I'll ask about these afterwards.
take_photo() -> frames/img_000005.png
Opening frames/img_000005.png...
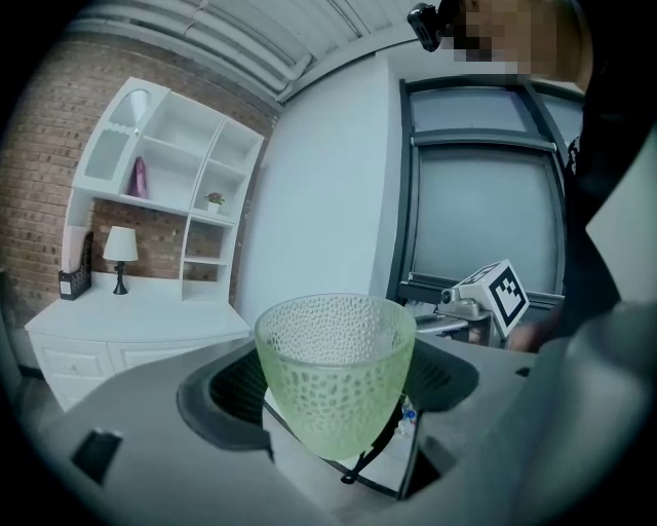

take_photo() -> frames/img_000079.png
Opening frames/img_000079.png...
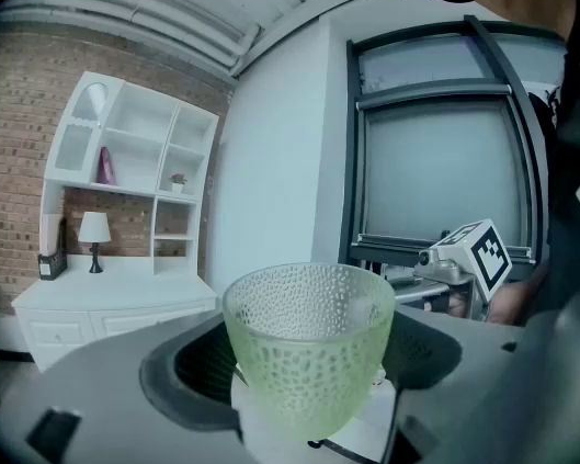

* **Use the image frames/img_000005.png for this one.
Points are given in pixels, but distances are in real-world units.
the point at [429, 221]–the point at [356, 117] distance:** 65.2 cm
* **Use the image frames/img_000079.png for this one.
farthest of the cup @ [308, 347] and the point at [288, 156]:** The point at [288, 156]
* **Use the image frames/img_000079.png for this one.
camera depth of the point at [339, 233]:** 77.8 cm
